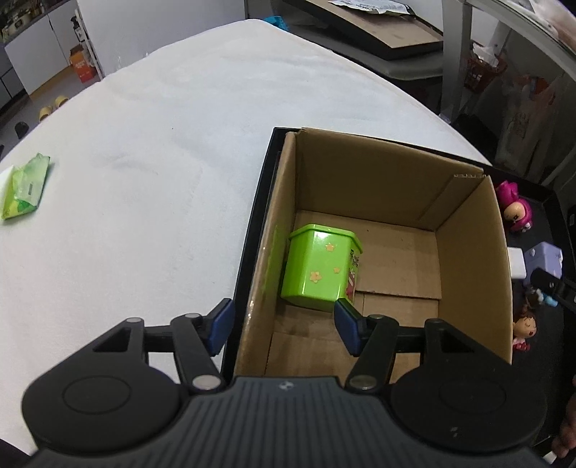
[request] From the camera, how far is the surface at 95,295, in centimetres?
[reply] 20.1
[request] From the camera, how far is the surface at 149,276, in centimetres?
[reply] 21.0
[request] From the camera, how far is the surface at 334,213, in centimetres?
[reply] 22.5
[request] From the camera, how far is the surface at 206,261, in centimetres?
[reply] 21.6
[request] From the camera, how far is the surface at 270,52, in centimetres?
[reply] 38.3
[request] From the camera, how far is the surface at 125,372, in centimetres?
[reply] 5.6
